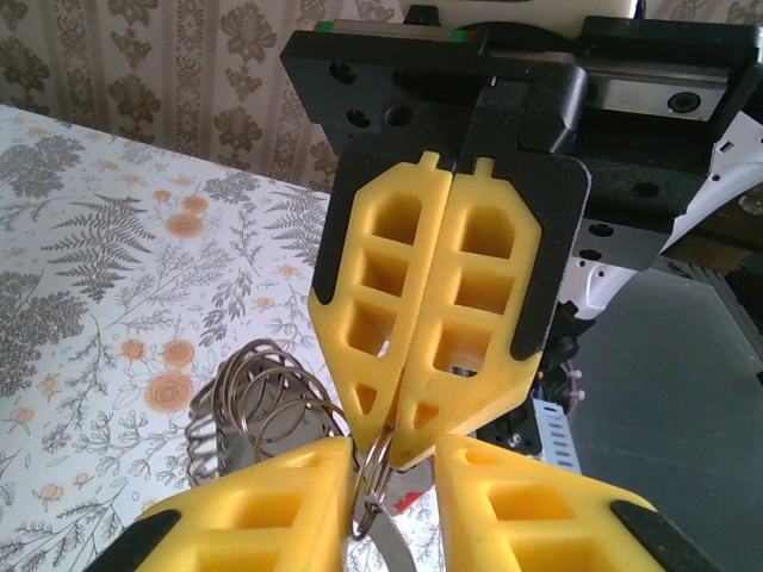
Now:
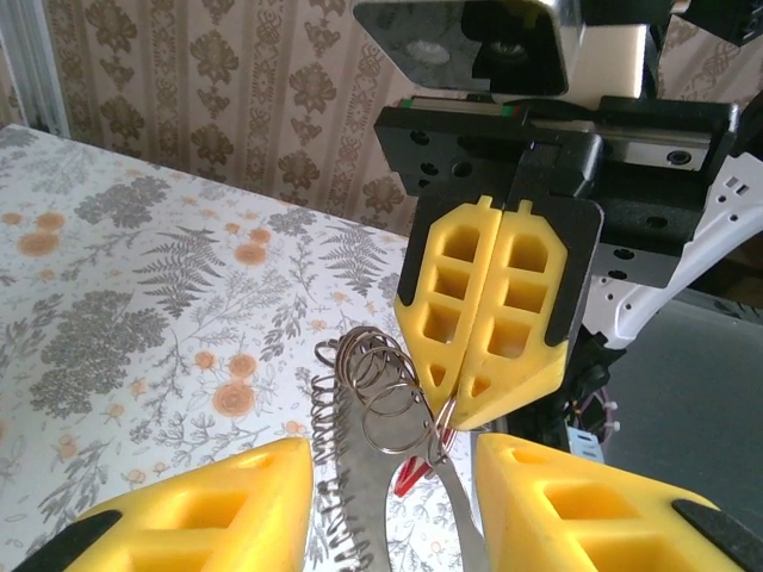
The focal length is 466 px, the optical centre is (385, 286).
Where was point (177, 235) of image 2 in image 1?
[95, 205]
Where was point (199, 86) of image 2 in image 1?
[113, 28]
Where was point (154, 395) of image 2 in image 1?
[72, 393]
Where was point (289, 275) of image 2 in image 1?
[230, 248]
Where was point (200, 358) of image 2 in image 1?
[128, 346]
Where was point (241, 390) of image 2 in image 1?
[178, 381]
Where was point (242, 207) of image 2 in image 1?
[173, 172]
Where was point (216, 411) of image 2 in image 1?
[149, 408]
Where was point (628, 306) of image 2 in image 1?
[601, 274]
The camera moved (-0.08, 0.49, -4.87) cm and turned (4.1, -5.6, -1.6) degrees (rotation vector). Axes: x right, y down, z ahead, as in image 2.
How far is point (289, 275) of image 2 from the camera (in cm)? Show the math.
Same point in image 1: (230, 248)
Lens distortion: small
With the camera's turn undone = (230, 248) rotated by (-4.1, 5.6, 1.6) degrees = (280, 278)
Parallax in x = 280 - 289 = -9 px, too small to triangulate
Depth ≈ 60.5 cm
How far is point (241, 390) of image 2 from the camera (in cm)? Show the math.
Same point in image 1: (178, 381)
Lens distortion: small
With the camera's turn undone = (178, 381) rotated by (-4.1, 5.6, 1.6) degrees = (225, 407)
Parallax in y = 407 - 390 = 17 px
Pixels from centre = 407 - 286 = 121 px
Depth = (focal length · move down - pixels from centre · move ahead) / parallax = (466 · 0.49 - 121 · (-4.87)) / 17 = (228.34 - (-589.27)) / 17 = 817.61 / 17 = 48.1 cm
